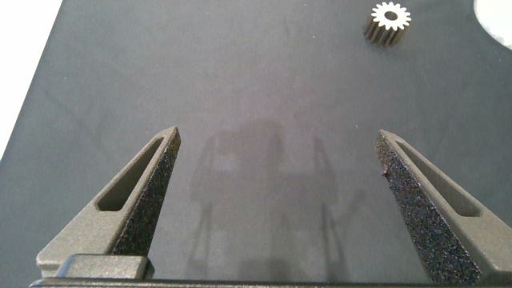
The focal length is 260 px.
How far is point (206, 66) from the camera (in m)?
0.290
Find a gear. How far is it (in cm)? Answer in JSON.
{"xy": [388, 21], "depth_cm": 28.0}
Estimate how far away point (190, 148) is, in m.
0.254
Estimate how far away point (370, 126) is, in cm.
26.0
